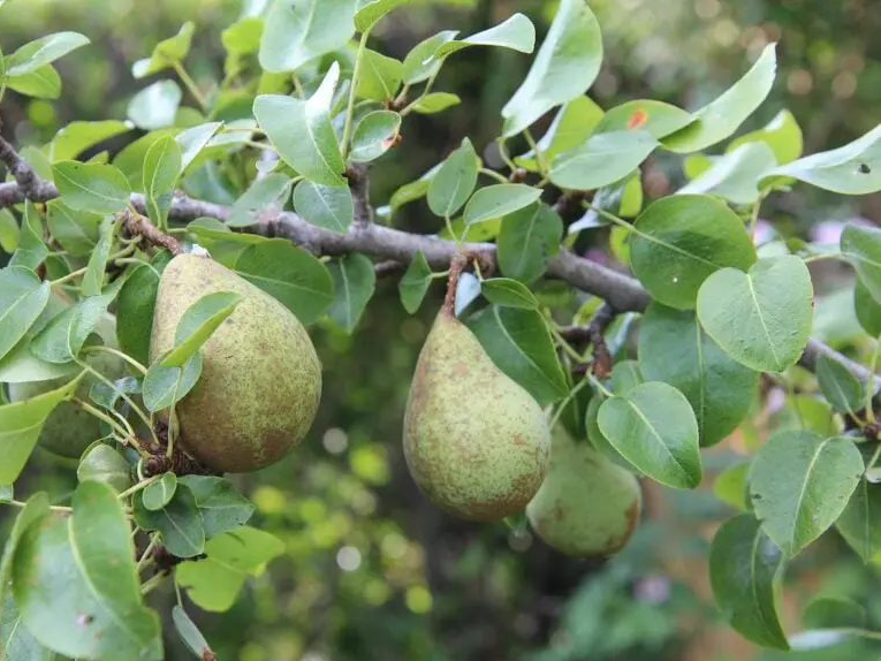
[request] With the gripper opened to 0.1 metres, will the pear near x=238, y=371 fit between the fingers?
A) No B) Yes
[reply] B)
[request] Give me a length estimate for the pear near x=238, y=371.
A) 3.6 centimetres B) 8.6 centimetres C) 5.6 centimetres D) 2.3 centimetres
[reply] B)
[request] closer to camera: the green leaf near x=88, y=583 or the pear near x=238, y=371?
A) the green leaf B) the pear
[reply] A)
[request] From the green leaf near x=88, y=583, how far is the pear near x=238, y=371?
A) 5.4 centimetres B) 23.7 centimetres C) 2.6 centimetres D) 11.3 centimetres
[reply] D)
